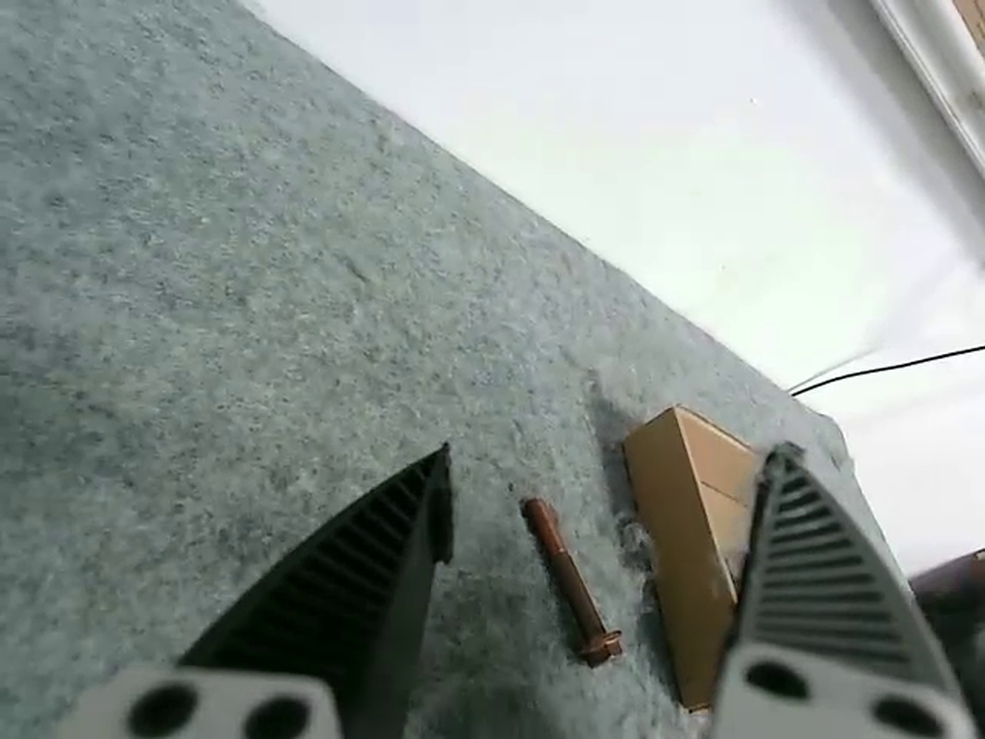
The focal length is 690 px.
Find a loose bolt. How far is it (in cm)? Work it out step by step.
Position in the image: (570, 578)
Opposite edges: (523, 503), (608, 658)
Size in pixels = √((608 − 523)² + (658 − 503)²) = 177 px
True size ≈ 7.2 cm
Depth = focal length × true size / size in pixels = 690 × 7.2 / 177 = 28.1 cm
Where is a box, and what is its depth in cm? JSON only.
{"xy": [693, 539], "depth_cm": 33.9}
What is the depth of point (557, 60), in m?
0.426
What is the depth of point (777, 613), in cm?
8.6
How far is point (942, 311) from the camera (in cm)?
64.1
